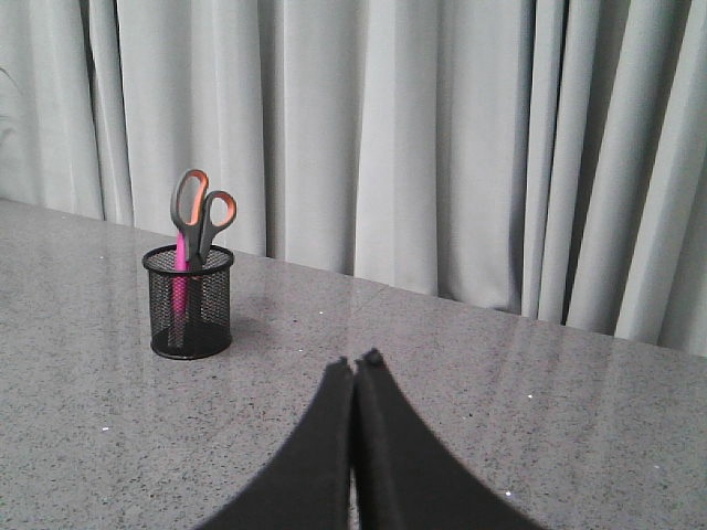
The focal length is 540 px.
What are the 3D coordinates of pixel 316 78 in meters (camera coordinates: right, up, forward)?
(-0.057, 0.240, 0.746)

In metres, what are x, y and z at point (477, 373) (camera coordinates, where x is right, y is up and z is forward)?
(0.124, -0.124, 0.559)

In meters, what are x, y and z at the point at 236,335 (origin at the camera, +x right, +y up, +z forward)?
(-0.135, -0.091, 0.603)

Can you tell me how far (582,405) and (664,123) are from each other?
1.044 feet

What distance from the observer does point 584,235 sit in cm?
65.8

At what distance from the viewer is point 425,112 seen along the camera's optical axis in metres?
0.700

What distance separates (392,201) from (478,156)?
0.416ft

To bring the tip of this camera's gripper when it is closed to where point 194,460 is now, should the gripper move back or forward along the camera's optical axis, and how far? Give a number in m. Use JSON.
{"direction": "forward", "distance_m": 0.292}

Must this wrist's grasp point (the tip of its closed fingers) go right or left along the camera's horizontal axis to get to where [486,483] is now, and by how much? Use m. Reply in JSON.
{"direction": "right", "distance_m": 0.095}

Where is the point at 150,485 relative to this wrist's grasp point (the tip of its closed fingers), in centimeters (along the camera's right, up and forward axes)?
(-14.6, -13.1, 26.6)

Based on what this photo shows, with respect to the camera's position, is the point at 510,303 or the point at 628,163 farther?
the point at 510,303

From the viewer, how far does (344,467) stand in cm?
7.5

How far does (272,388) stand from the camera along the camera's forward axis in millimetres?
508

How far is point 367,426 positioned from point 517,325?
0.625 metres

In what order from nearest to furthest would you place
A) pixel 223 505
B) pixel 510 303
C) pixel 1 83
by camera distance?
pixel 223 505 → pixel 510 303 → pixel 1 83

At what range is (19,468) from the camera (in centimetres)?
38.8

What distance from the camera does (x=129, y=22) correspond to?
0.833 meters

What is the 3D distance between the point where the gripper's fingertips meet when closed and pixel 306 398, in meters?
0.395

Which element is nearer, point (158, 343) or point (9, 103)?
point (158, 343)

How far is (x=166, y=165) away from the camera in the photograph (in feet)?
2.932

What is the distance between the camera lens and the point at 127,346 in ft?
1.853

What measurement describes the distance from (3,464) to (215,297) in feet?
0.717

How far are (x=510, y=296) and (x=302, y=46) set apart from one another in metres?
0.439

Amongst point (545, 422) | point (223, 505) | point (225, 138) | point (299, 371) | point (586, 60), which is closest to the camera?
point (223, 505)

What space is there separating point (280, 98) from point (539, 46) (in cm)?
36.5

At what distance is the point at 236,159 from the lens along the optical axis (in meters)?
0.820

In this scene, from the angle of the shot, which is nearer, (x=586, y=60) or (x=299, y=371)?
(x=299, y=371)
